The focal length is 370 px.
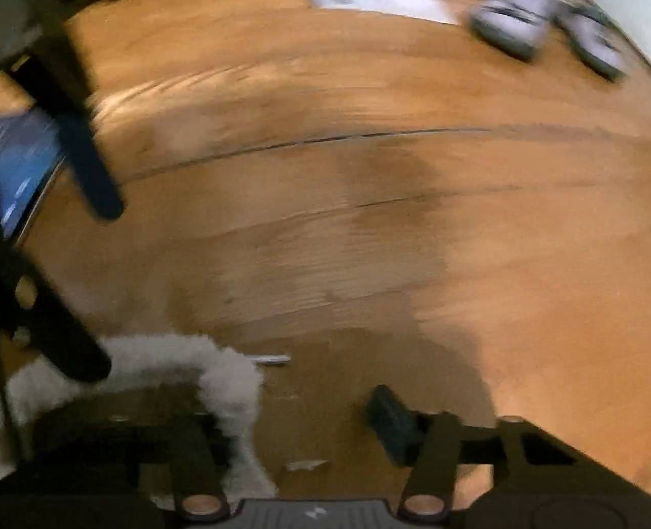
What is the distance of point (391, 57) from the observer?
0.386m

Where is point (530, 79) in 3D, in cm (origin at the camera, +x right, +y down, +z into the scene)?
(27.0, -25.3, 40.8)

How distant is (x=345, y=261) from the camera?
0.262 metres

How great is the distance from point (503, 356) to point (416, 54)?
352 mm

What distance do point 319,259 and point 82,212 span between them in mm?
196

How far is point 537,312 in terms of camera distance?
0.841ft

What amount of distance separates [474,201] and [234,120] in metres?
0.218

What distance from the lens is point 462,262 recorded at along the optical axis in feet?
0.884

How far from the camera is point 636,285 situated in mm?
278

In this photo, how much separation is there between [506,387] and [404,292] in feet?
0.321

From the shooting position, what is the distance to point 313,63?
365 millimetres

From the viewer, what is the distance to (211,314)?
0.772 ft

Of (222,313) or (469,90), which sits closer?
(222,313)

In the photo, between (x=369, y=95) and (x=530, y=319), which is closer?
(x=530, y=319)

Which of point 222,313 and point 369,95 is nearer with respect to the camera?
point 222,313

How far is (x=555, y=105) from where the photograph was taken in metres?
0.389

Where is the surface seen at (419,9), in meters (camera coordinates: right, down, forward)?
(0.136, -0.373, 0.450)

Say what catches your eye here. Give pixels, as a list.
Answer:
- lit phone (22, 162)
- fleece (230, 386)
